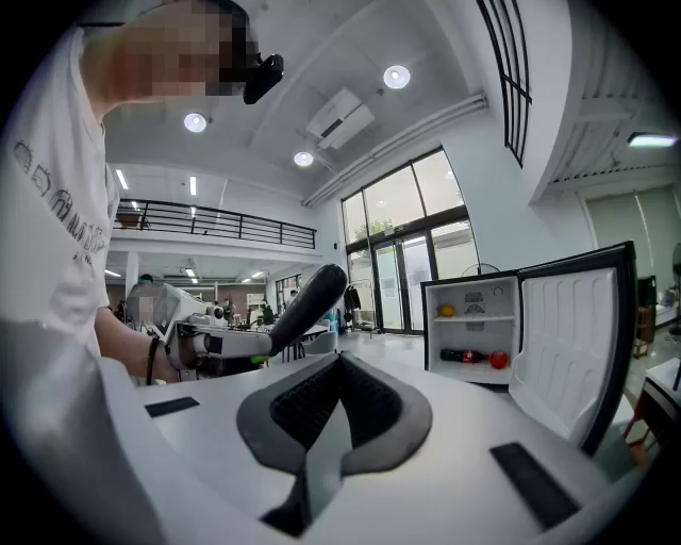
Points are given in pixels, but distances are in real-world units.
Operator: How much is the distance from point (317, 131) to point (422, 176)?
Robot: 2.78 m
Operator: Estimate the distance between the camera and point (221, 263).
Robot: 4.17 m
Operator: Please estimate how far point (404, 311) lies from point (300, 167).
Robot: 5.15 m
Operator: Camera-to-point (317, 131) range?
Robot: 3.07 m
